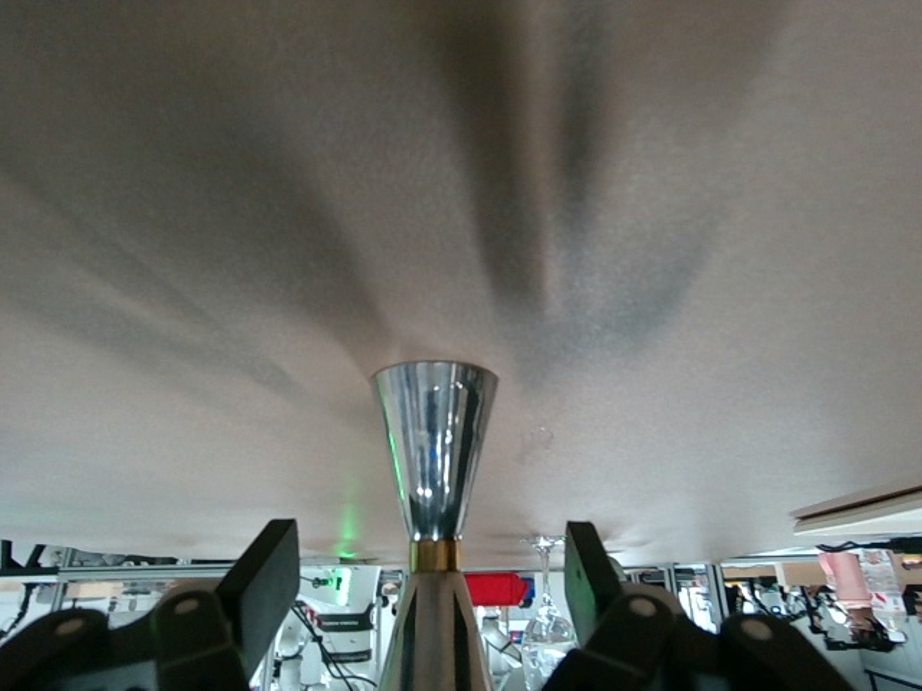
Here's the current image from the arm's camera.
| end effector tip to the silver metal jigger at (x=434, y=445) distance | 35 mm |
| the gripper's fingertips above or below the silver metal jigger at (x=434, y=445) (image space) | below |
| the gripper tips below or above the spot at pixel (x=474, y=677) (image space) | above |
